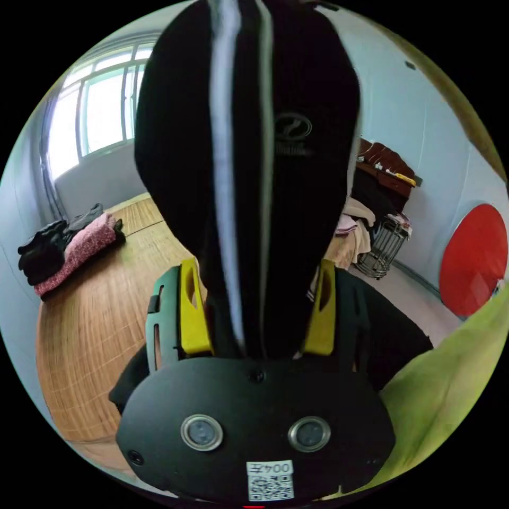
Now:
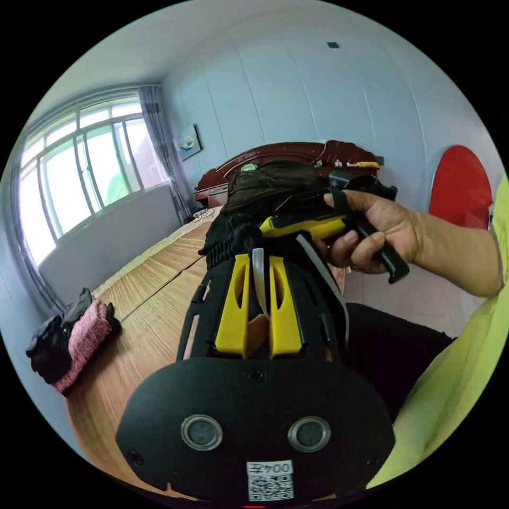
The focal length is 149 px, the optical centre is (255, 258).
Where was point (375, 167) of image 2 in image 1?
[412, 184]
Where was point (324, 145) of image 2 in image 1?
[371, 144]
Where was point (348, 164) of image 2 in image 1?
[387, 170]
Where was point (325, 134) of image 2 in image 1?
[375, 137]
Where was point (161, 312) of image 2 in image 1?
[170, 234]
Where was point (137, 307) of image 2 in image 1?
[146, 226]
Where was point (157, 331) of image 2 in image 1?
[160, 248]
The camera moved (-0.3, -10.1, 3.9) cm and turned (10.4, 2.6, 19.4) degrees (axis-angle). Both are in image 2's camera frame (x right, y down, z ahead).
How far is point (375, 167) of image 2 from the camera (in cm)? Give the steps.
Same point in image 1: (412, 184)
Lens distortion: too large to triangulate
Estimated depth ~ 94.3 cm
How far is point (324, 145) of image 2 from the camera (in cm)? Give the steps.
Same point in image 1: (371, 144)
Lens distortion: too large to triangulate
Estimated depth ~ 114.5 cm
